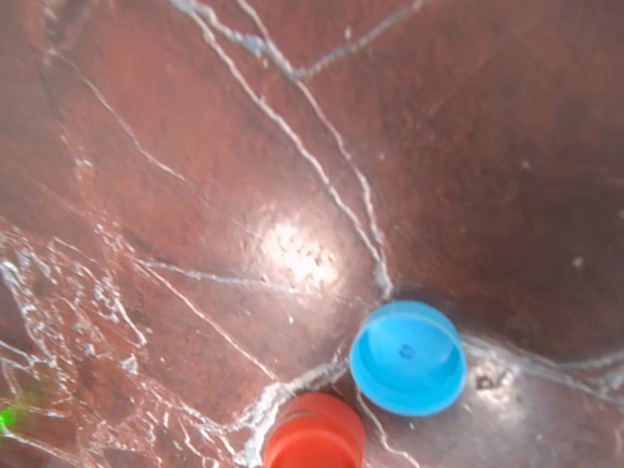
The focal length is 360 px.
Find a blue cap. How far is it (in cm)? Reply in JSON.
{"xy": [407, 362], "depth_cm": 9.2}
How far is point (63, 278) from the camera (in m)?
0.120
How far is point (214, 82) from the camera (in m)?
0.081
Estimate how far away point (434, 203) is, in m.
0.077
